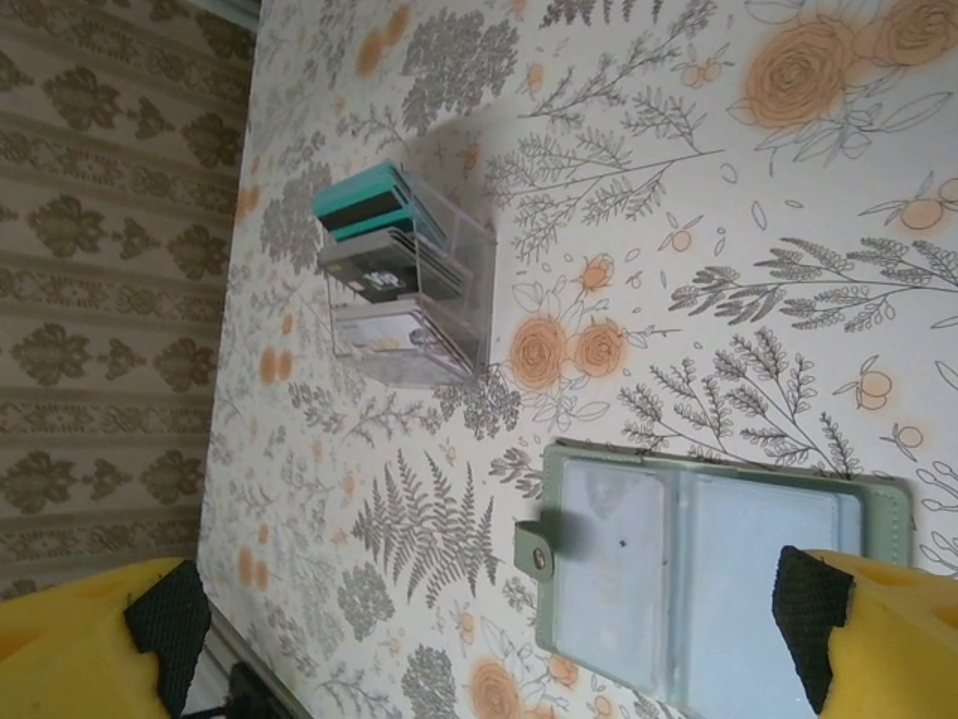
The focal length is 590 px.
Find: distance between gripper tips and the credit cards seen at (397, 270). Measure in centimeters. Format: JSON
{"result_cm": 27}

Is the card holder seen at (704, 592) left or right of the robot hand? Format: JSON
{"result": "right"}

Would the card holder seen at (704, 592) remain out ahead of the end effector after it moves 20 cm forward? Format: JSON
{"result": false}

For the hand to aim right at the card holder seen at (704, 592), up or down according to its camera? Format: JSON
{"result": "down"}

